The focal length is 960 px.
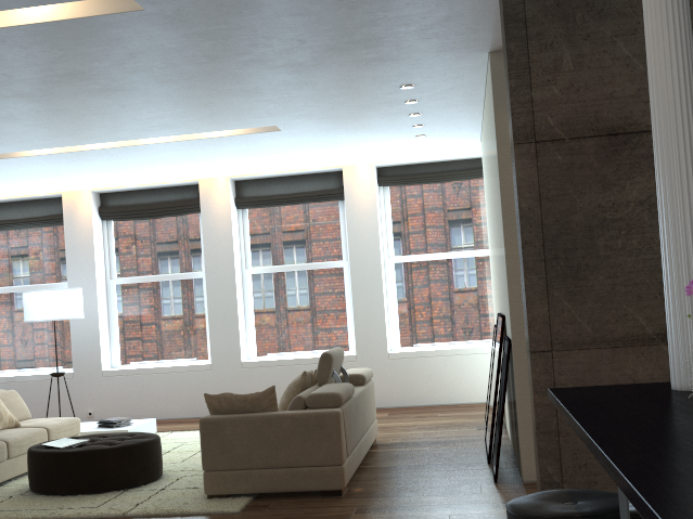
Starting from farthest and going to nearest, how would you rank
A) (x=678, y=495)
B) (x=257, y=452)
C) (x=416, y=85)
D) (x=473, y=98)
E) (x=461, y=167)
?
(x=461, y=167), (x=473, y=98), (x=416, y=85), (x=257, y=452), (x=678, y=495)

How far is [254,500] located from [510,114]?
3361mm

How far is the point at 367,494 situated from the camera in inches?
259

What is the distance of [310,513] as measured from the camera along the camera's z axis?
6.11m

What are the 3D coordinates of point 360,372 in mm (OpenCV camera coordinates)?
(124, 1005, 8565)

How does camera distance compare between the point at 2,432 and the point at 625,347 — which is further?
the point at 2,432

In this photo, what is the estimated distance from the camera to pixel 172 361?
40.9 ft

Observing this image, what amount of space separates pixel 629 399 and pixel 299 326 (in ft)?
30.1

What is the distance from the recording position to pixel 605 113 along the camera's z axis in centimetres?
465

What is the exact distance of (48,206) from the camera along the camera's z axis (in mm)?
12684

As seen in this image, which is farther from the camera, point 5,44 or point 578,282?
point 5,44

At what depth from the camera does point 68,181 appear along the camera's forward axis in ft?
37.2

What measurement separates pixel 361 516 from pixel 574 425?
3.32 m

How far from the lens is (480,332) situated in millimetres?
11985

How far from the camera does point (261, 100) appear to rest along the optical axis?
7732 mm

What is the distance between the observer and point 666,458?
2.11 meters

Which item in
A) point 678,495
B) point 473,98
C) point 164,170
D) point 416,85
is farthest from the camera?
point 164,170

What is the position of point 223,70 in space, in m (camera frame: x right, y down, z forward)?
(-0.86, -1.32, 6.70)

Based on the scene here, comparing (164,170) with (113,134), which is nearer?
(113,134)

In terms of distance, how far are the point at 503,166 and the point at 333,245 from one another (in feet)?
18.8

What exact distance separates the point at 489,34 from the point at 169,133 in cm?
362

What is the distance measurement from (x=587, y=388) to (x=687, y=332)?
0.46m

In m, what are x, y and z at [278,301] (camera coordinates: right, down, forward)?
(-0.88, 0.54, 12.31)
